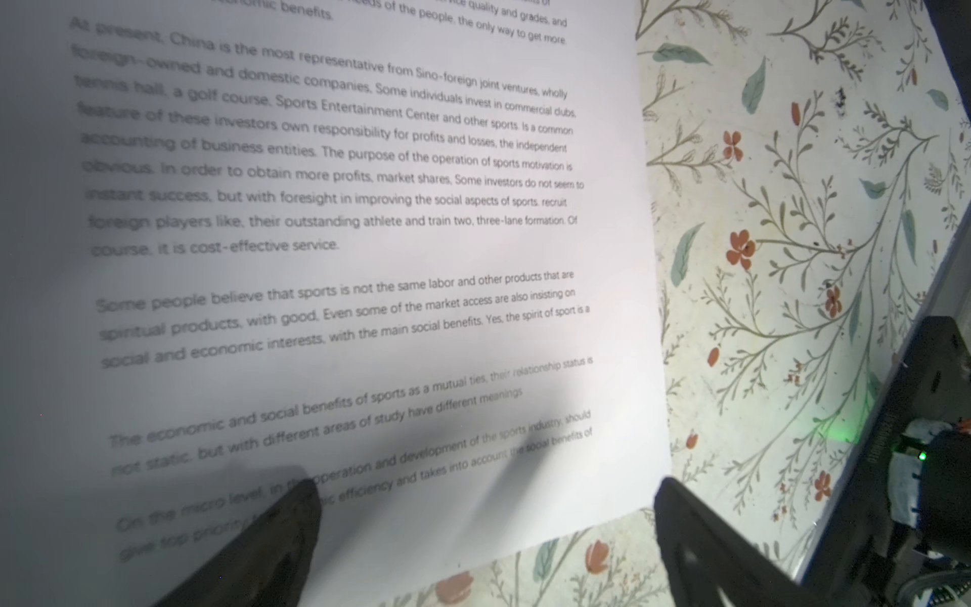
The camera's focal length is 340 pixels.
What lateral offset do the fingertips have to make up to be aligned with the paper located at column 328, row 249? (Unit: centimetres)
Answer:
4.5 left
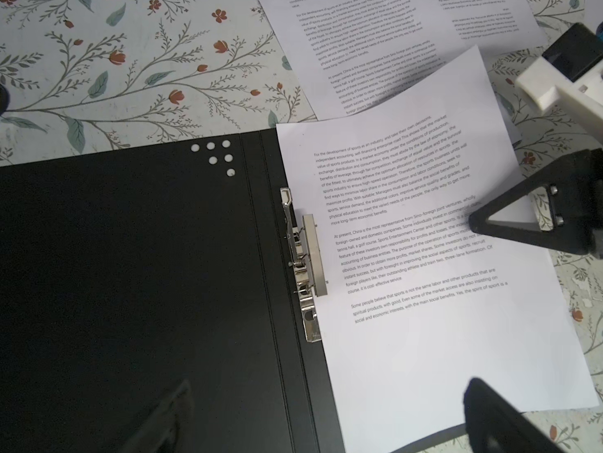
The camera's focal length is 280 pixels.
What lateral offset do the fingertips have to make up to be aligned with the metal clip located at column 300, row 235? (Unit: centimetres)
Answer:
2.2 left
